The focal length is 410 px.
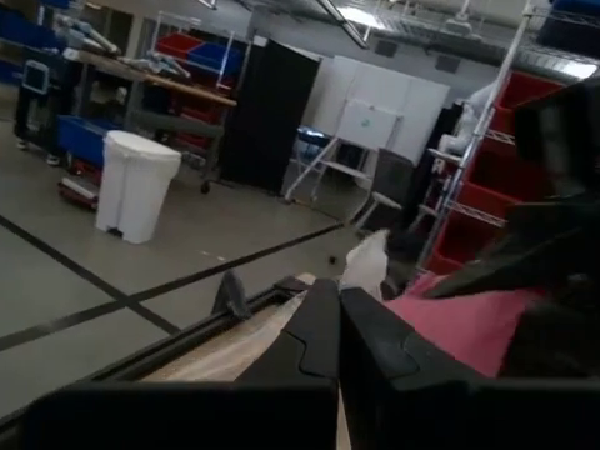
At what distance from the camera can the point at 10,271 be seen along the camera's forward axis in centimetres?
181.9

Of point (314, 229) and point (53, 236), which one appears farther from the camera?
point (314, 229)

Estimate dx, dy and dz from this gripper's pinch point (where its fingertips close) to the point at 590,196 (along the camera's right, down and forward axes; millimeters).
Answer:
(129, -33, 82)

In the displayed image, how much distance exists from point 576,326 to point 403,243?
279.2 centimetres

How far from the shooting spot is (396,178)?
323.4cm

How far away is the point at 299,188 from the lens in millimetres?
5214

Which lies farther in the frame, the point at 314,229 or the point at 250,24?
the point at 250,24

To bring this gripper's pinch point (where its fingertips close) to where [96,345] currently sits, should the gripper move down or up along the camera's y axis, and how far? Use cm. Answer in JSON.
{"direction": "down", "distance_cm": 45.1}

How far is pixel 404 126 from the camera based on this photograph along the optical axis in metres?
4.570

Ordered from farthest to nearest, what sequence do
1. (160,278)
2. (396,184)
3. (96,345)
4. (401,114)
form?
(401,114)
(396,184)
(160,278)
(96,345)

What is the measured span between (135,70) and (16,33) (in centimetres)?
241.3

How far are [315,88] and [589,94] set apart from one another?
197.24 inches

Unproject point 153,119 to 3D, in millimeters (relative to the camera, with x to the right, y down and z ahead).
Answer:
(-1246, -895, 3418)

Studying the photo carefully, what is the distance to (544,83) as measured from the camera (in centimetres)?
165.1

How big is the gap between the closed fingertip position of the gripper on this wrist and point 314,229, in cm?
413.8

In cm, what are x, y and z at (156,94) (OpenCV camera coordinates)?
(-134.5, -122.6, 378.4)

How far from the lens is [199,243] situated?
2.888 meters

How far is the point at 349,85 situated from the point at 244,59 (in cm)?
126.1

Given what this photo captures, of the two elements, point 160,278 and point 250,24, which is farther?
point 250,24

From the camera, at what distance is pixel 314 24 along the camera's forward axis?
5449 millimetres

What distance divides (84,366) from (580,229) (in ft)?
5.329

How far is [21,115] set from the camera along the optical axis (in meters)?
3.501

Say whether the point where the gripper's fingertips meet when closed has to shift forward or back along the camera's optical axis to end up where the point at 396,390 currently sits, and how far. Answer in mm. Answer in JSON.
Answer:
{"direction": "back", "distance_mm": 52}

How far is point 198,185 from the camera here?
433.9 centimetres

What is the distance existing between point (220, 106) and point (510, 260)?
4064mm

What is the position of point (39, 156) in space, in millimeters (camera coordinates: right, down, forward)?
(-2269, -593, 3481)

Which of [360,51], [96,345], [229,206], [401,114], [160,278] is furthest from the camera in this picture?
[360,51]
